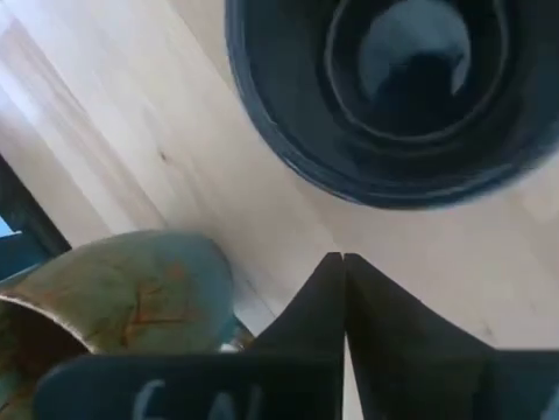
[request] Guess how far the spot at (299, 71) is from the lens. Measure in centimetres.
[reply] 16.4 cm.
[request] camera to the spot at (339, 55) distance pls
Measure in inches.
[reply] 6.8 in.
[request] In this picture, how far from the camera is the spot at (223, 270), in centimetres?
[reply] 24.4 cm.
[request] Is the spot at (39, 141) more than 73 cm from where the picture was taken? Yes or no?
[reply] No.
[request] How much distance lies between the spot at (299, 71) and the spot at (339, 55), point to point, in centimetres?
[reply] 2.4 cm.
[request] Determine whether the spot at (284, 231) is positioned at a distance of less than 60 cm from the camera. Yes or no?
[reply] Yes.
